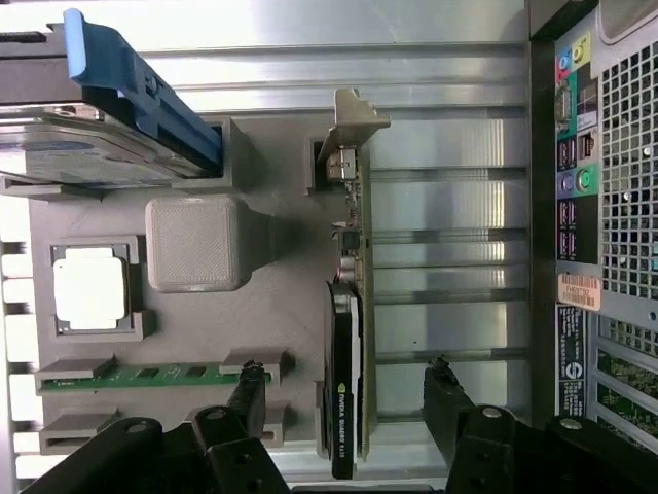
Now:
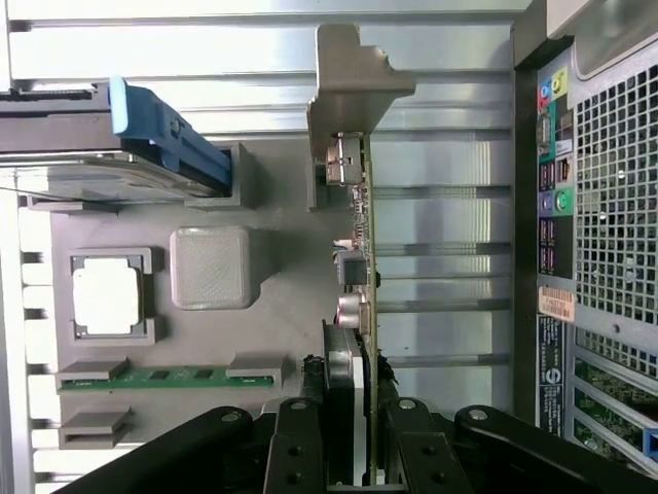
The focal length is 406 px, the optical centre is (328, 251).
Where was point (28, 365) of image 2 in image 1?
[9, 364]
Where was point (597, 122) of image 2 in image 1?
[627, 90]
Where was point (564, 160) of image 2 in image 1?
[588, 134]
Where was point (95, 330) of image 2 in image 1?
[78, 326]
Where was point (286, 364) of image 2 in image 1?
[285, 360]
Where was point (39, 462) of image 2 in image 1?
[21, 468]
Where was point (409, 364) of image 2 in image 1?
[418, 359]
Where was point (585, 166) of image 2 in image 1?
[612, 139]
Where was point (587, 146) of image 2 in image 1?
[615, 117]
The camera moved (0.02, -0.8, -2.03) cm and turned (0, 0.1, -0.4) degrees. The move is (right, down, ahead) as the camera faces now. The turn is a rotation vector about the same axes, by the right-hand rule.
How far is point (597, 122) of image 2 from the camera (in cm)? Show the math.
Same point in image 1: (627, 90)
Lens distortion: small
Without the rotation = (627, 90) rotated by (0, -0.1, 0.4) degrees = (627, 92)
Shift in x = 627 - 597 = 30 px
Pixels from centre = 627 - 328 = 299 px
Depth = (focal length × move right - pixels from centre × move ahead) / shift = (406 × 0.02 - 299 × (-2.03)) / 30 = (8.12 - (-606.97)) / 30 = 615.09 / 30 = 20.5 cm
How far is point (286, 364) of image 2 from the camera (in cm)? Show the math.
Same point in image 1: (285, 360)
Lens distortion: small
Without the rotation = (285, 360) rotated by (0, -0.1, 0.4) degrees = (284, 360)
Shift in y = 360 - 364 = -4 px, too small to triangulate
Estimated depth ≈ 28.1 cm
